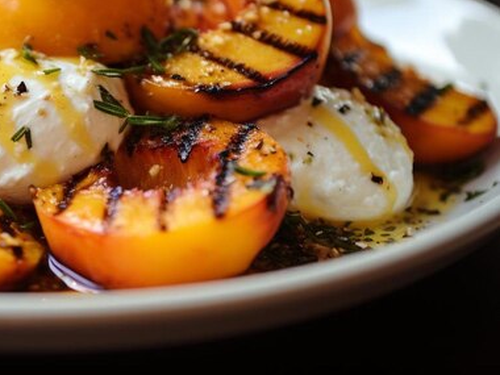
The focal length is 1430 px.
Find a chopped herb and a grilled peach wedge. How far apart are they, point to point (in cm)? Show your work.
Chopped herb: pixel (128, 116), depth ≈ 38.2 cm
Grilled peach wedge: pixel (171, 207), depth ≈ 34.0 cm
Offset in the image plane ≈ 2.3 cm
Depth offset = 38.2 - 34.0 = 4.2 cm
Total distance = √(offset in the image plane² + depth offset²) = √(2.3² + 4.2²) = 4.8 cm
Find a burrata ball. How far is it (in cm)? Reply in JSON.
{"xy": [13, 121], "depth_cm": 37.8}
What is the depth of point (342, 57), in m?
0.45
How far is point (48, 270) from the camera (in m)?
0.36
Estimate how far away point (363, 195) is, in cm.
39.3
